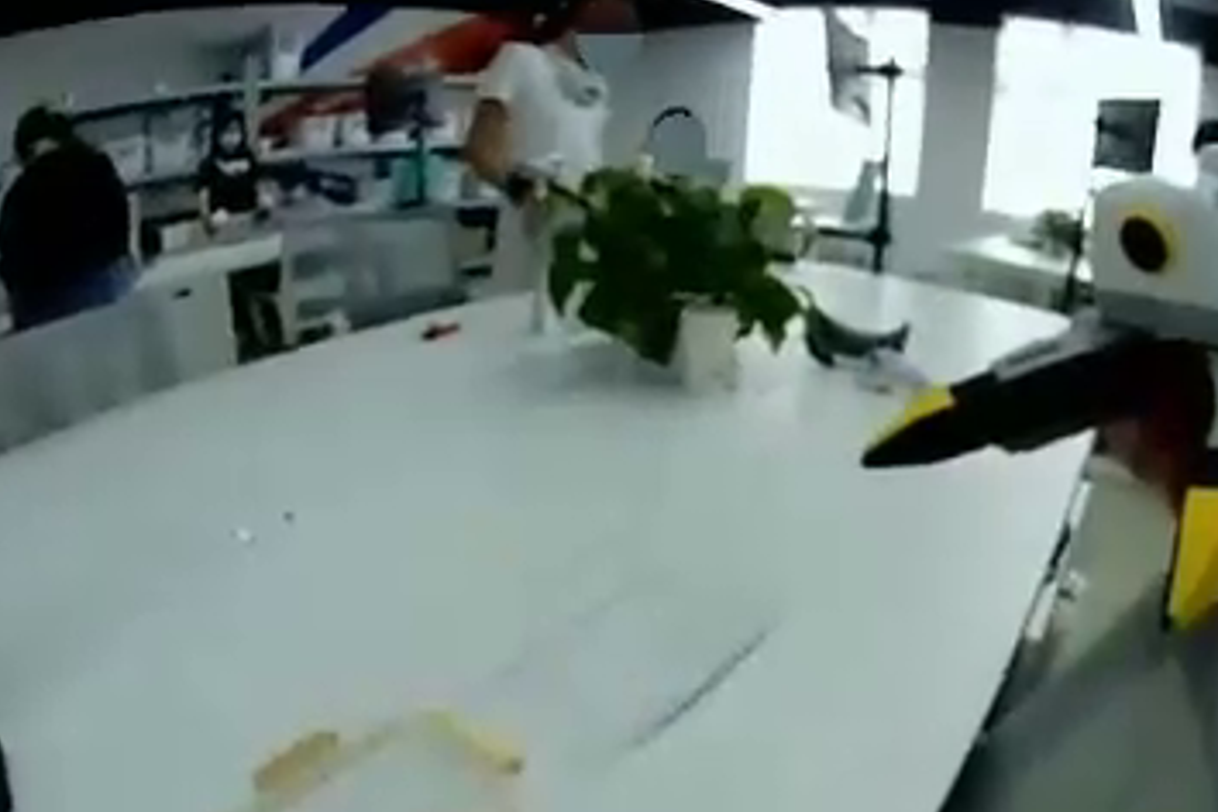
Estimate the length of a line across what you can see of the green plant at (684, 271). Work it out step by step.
True size ≈ 30.2 cm
Endpoints: (553, 255), (782, 283)
Size in the image = √((782 - 553)² + (283 - 255)²) = 231 px
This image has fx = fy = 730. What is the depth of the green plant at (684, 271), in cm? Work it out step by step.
Distance from the camera = focal length × true size / size in the image = 730 × 30.2 / 231 = 95.4 cm
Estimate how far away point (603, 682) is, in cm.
45.6
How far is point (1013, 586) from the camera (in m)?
0.578
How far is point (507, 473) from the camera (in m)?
0.720
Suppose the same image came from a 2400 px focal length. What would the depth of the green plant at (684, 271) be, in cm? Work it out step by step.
Distance from the camera = focal length × true size / size in the image = 2400 × 30.2 / 231 = 313.8 cm
